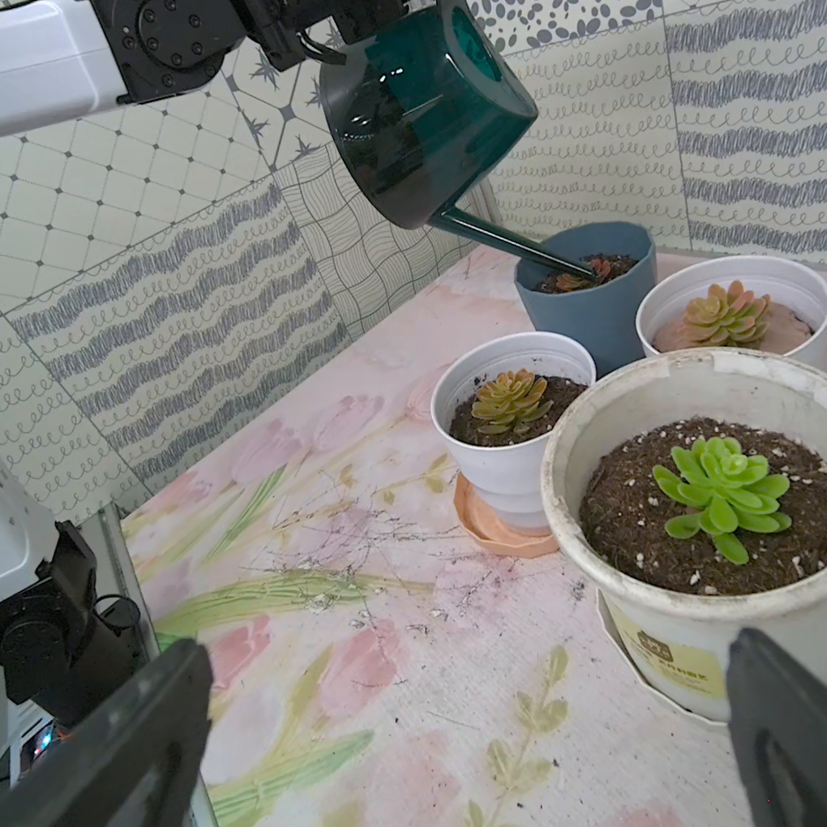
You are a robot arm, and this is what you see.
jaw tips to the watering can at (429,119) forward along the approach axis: 42 cm.
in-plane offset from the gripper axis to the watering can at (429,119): Left: 3 cm, up: 5 cm.
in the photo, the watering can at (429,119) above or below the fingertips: Above.
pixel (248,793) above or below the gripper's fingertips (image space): Below.
